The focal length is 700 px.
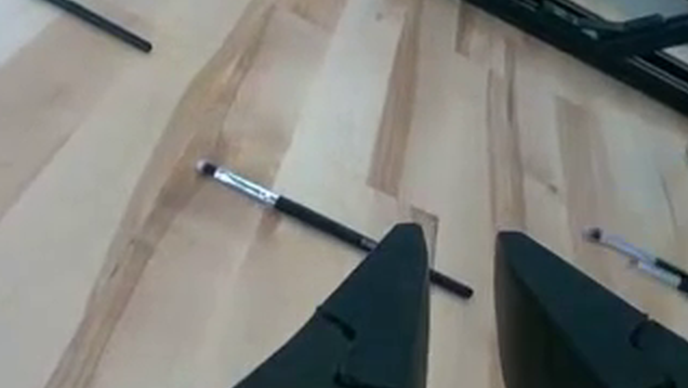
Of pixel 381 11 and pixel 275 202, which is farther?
pixel 381 11

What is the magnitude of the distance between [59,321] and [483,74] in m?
0.347

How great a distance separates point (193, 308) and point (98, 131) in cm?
9.7

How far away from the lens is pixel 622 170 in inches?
19.48

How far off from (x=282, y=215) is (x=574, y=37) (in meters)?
0.375

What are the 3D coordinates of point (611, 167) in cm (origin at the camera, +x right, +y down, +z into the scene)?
(19.3, -1.9, 49.1)

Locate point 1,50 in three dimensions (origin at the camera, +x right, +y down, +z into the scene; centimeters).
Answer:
(-15.6, -6.6, 32.8)

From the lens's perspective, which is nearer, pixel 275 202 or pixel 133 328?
pixel 133 328

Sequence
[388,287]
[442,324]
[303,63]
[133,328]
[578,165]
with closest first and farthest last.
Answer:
[388,287] < [133,328] < [442,324] < [303,63] < [578,165]

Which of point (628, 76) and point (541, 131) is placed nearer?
point (541, 131)

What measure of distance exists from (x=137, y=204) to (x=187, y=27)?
13.7cm

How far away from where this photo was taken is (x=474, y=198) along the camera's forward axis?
0.401 meters

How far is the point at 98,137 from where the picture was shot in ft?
1.043

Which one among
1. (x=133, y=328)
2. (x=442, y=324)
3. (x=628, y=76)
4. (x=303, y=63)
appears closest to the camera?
(x=133, y=328)

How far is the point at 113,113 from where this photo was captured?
1.084 feet

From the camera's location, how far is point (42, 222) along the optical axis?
278 mm

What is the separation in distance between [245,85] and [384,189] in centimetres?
9.5

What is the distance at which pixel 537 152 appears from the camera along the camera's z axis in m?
0.464

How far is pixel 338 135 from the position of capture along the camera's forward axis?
389mm

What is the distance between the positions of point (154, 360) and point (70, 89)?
0.140m

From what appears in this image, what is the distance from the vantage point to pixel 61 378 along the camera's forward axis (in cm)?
24.3

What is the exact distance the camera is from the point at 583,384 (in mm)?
69

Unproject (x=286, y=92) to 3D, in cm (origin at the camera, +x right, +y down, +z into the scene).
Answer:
(-3.2, -5.7, 39.5)
